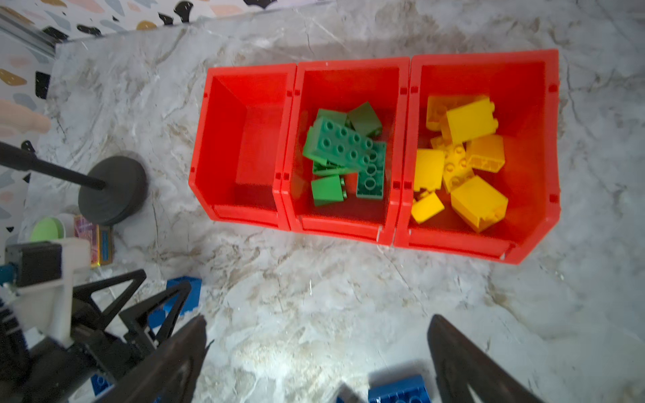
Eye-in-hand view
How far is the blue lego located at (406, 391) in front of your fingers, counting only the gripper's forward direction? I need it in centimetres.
6.8cm
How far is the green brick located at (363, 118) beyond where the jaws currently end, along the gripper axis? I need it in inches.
9.5in
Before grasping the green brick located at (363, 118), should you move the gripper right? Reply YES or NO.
YES
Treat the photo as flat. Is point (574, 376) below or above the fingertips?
below
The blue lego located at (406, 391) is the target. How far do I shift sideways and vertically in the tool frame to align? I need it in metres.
0.098m to the right and 0.195m down
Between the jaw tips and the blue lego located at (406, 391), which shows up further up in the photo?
the jaw tips
